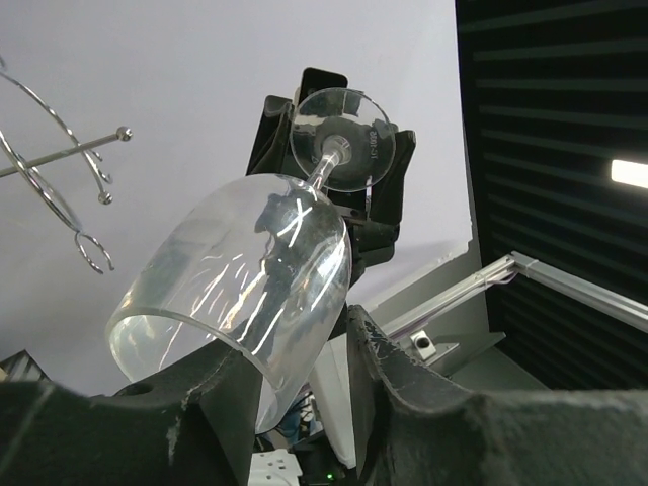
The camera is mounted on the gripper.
Prompt: distance camera the spot at (91, 341)
Response: 64.2 centimetres

Prompt: Looking at this photo, what's the depth of the spot at (586, 59)?
Response: 162.7 centimetres

Prompt: Estimate the camera's range to the spot at (287, 366).
Response: 13.0 centimetres

